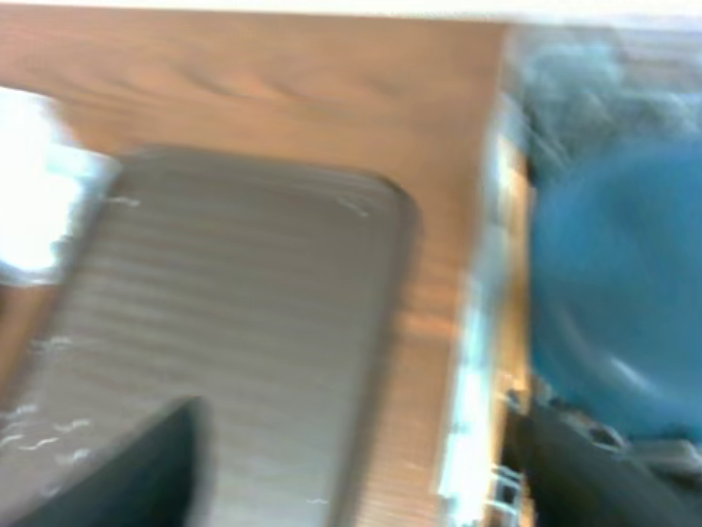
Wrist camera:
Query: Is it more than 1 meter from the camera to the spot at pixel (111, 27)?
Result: Nope.
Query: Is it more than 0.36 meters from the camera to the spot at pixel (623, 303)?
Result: Nope.
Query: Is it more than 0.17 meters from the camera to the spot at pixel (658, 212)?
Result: Yep.
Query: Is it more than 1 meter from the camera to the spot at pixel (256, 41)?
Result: Nope.
